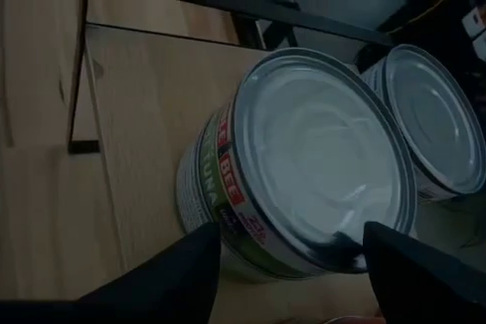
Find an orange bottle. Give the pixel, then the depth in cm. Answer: not in the image
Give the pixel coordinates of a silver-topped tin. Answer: (311, 163)
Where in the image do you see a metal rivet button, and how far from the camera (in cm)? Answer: not in the image
